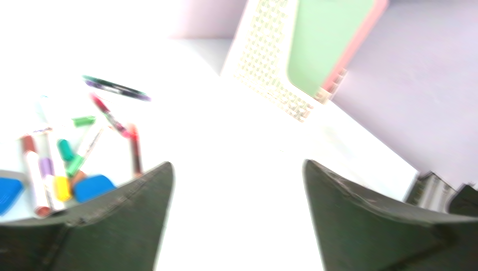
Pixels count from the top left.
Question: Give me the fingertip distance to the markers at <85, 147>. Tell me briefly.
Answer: Measured at the fingertips, my distance to the markers at <85, 147> is 11.5 in.

